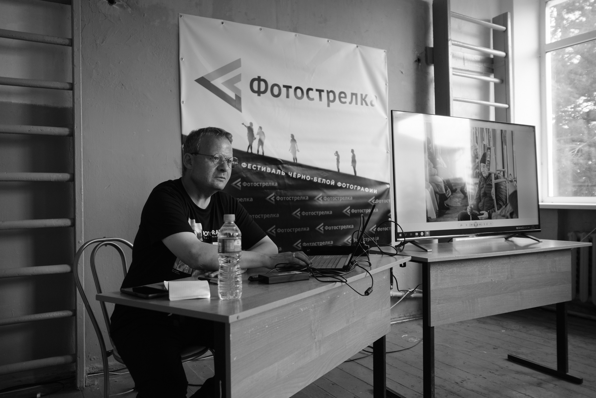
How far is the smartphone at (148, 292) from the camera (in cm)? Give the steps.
Opposite edges: (121, 288), (164, 295)
Actual size across the view ≈ 12.4 cm
Size in pixels = √((164 - 121)² + (295 - 288)²) = 44 px
Focal length ≈ 450 px
Distance = focal length · actual size / size in pixels = 450 · 12.4 / 44 = 126.8 cm
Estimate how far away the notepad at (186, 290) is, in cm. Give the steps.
Opposite edges: (165, 287), (209, 286)
Actual size across the view ≈ 11.8 cm
Size in pixels = √((209 - 165)² + (287 - 286)²) = 44 px
Distance = focal length · actual size / size in pixels = 450 · 11.8 / 44 = 120.7 cm
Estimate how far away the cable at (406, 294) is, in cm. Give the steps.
Opposite edges: (390, 308), (422, 282)
Actual size across the view ≈ 32.9 cm
Size in pixels = √((422 - 390)² + (308 - 282)²) = 41 px
Distance = focal length · actual size / size in pixels = 450 · 32.9 / 41 = 361.1 cm
